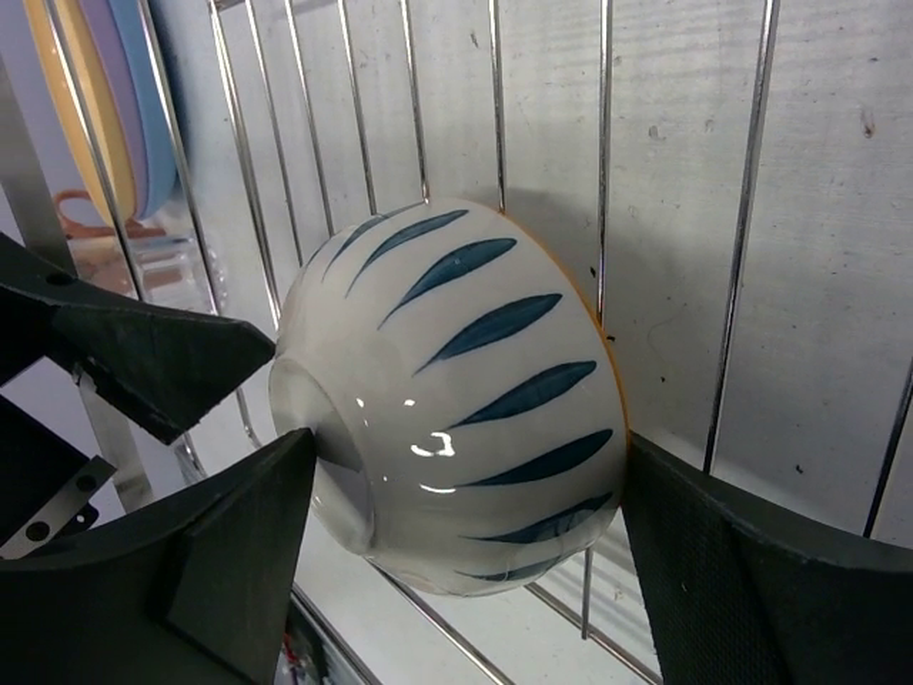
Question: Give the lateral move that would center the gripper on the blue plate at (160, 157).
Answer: Left 197 mm

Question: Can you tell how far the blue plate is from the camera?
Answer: 358 mm

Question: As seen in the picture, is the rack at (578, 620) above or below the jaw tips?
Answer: Below

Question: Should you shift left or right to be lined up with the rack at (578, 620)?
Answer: Right

